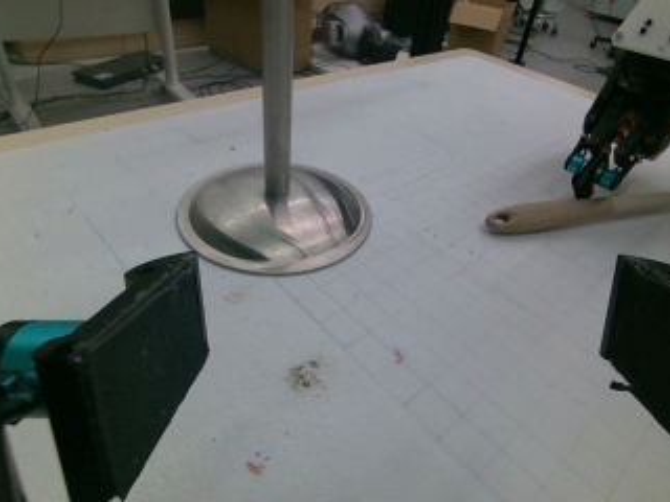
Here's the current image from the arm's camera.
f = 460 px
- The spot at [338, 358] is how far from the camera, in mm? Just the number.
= 258
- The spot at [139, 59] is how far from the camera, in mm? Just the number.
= 2144
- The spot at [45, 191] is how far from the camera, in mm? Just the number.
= 359
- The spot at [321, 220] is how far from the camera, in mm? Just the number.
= 353
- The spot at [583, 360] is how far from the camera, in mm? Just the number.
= 270
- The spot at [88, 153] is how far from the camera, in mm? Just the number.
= 407
